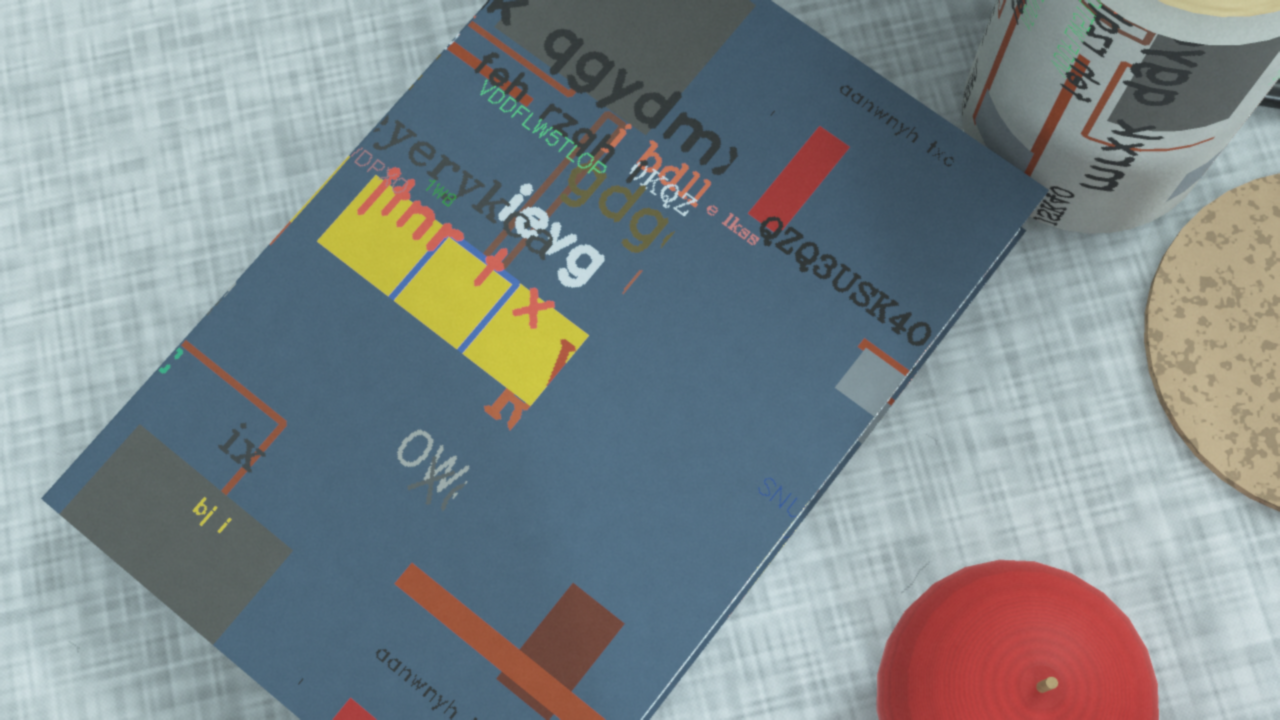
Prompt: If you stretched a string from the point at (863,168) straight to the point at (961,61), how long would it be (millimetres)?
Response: around 64 mm

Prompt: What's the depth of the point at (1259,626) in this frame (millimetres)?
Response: around 419 mm

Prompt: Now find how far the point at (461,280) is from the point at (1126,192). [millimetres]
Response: around 172 mm

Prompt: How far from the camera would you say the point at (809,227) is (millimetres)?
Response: around 421 mm

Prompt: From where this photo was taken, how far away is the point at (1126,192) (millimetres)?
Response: around 416 mm

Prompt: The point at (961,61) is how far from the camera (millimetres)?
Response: around 466 mm

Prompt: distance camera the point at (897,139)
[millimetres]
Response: around 427 mm

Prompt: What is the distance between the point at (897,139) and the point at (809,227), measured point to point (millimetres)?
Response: around 34 mm

